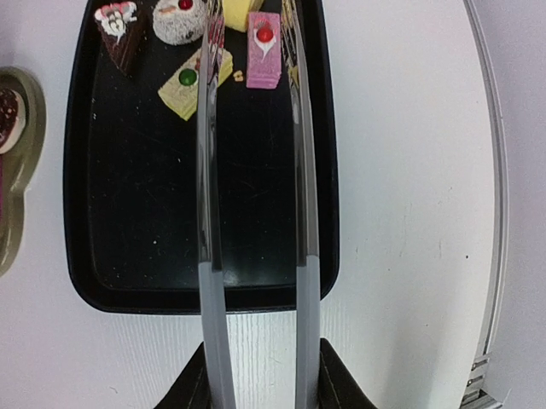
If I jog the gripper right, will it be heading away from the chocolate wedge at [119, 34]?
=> yes
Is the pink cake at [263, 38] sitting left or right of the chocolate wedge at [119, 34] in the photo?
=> right
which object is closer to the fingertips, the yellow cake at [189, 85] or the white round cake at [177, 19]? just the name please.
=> the yellow cake
